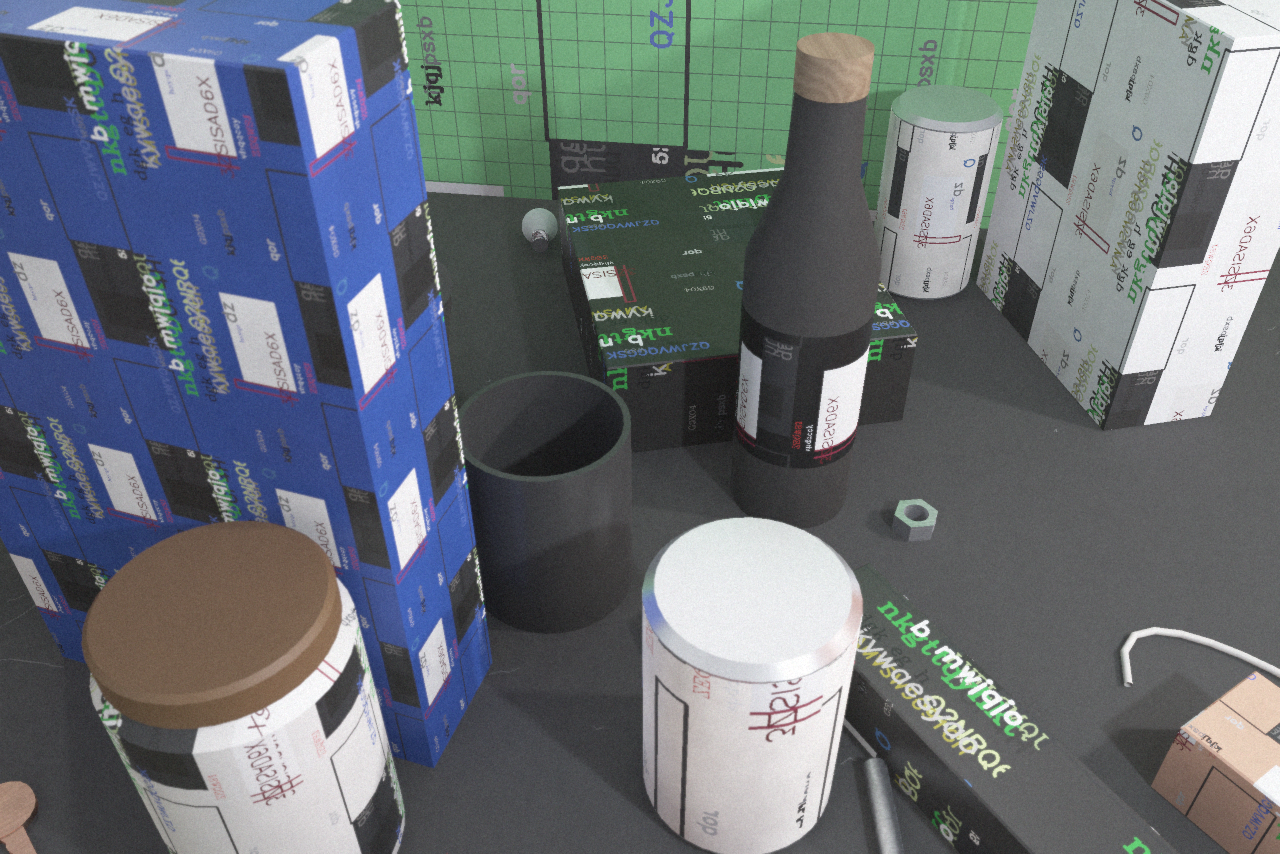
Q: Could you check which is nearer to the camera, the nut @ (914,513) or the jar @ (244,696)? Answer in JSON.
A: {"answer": "jar"}
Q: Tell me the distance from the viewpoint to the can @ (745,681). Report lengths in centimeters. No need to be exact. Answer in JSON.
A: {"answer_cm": 34}
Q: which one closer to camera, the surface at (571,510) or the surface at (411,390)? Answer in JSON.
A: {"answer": "surface at (411,390)"}
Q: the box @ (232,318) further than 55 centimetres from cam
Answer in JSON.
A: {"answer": false}
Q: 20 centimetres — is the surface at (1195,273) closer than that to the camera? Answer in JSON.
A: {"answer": false}
